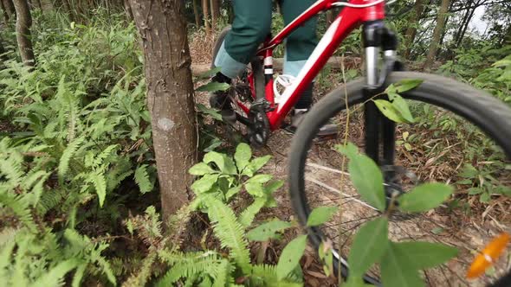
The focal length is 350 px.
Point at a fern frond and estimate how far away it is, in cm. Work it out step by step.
Position in the image: (229, 232)
Edges: (211, 197), (249, 271)
Apparent span = √((249 − 211)² + (271 − 197)²) = 83 px
Actual span ≈ 19.2 cm
Depth = focal length × actual span / apparent span = 350 × 19.2 / 83 = 81.0 cm
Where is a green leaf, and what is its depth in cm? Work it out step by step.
Position in the image: (424, 253)
Edges: (393, 251), (456, 255)
Apparent span = √((456 − 393)² + (255 − 251)²) = 63 px
Actual span ≈ 8.3 cm
Depth = focal length × actual span / apparent span = 350 × 8.3 / 63 = 46.1 cm
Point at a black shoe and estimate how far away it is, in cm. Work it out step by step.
Position in the image: (223, 99)
Edges: (216, 73), (228, 122)
Apparent span = √((228 − 216)² + (122 − 73)²) = 50 px
Actual span ≈ 21.7 cm
Depth = focal length × actual span / apparent span = 350 × 21.7 / 50 = 151.9 cm
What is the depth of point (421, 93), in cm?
72.9
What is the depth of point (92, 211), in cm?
99.5
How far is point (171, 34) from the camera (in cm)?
85.1
